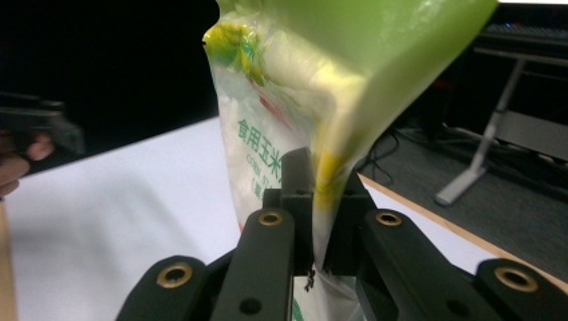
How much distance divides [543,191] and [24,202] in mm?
2091

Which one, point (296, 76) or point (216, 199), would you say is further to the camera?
point (216, 199)

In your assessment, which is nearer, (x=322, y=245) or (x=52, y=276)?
(x=322, y=245)

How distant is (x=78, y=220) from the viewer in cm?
45.7

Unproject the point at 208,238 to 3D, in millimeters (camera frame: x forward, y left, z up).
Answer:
(426, 110, -115)

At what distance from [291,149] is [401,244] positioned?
0.210 ft

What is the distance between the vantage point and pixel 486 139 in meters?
1.497

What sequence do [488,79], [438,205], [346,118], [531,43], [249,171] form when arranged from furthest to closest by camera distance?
[488,79], [438,205], [531,43], [249,171], [346,118]

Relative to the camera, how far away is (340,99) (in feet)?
0.221

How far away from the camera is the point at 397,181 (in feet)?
5.398

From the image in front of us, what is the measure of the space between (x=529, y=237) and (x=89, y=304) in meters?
1.618

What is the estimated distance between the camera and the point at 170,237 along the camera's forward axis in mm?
428

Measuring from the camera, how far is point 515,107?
1.453m

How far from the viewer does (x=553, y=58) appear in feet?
2.640

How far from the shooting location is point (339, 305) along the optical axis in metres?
0.091

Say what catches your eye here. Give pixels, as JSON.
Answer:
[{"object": "bag", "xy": [295, 114]}]

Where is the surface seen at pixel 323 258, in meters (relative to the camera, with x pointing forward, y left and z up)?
(0.083, -0.011, -0.028)
